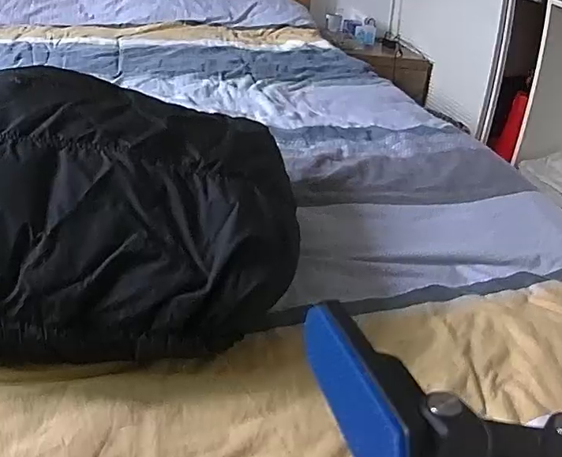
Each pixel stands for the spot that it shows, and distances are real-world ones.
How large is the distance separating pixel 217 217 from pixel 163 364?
13.5 cm

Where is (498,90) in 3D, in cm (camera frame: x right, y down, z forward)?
(89.7, -49.8, 174.6)

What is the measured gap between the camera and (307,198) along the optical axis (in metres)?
0.670

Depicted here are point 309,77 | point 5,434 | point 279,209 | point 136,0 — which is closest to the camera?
point 5,434

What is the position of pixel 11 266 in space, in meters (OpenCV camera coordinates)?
(-0.197, 0.032, 0.321)

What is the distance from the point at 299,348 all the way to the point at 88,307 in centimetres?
19.8

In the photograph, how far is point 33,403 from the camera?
12.93 inches

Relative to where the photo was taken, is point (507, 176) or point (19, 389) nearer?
point (19, 389)

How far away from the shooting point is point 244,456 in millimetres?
338

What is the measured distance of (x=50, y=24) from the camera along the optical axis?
4.622 ft

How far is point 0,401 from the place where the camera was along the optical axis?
0.322 m

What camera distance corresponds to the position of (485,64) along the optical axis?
1724 mm

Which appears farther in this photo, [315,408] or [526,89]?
[526,89]

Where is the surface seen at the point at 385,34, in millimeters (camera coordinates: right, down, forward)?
(565, -928, 2262)

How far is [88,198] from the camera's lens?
1.216 ft

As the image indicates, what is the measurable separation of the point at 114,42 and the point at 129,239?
1.119 meters

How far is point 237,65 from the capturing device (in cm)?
119.9

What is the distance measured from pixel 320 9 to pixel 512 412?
6.823 feet

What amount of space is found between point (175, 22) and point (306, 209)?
117.9 cm

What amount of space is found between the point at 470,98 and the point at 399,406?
1.996 metres

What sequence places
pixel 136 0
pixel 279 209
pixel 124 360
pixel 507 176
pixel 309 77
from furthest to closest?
pixel 136 0
pixel 309 77
pixel 507 176
pixel 279 209
pixel 124 360

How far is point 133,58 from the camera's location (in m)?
1.152

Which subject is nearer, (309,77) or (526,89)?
(309,77)
